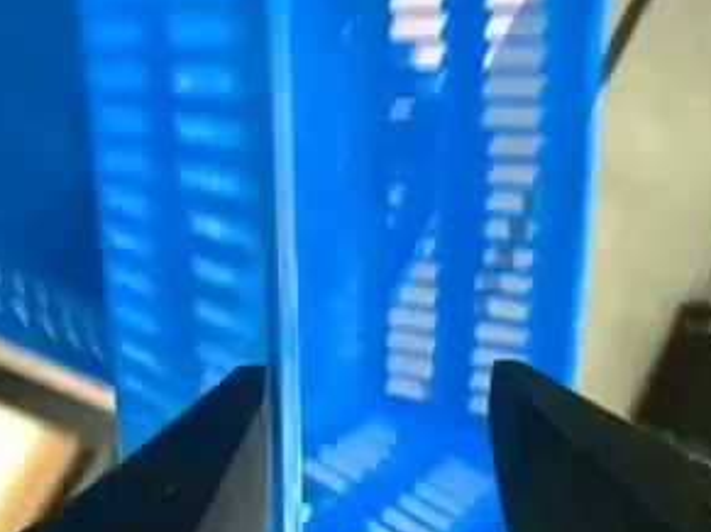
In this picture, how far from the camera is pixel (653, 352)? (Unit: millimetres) 2435 mm
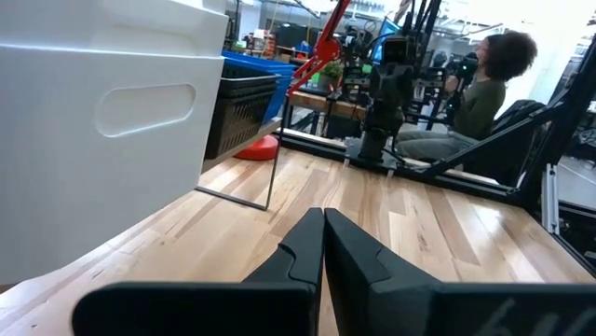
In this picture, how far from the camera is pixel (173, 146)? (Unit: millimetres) 146 mm
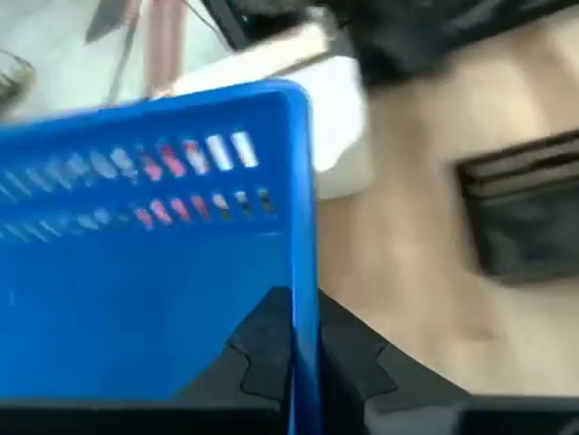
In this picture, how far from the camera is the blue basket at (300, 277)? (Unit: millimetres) 93 mm
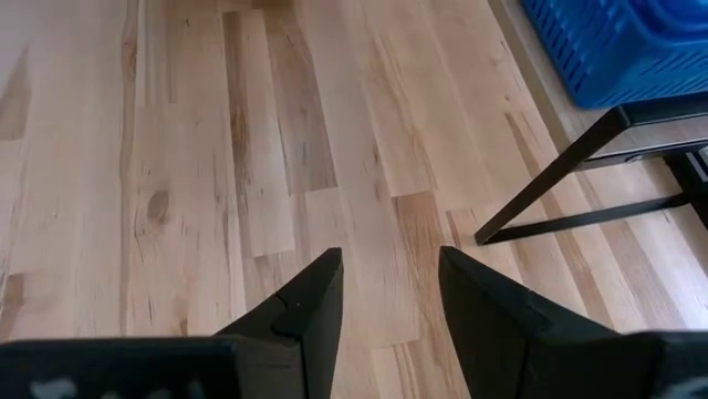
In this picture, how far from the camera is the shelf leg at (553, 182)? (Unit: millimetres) 195 mm
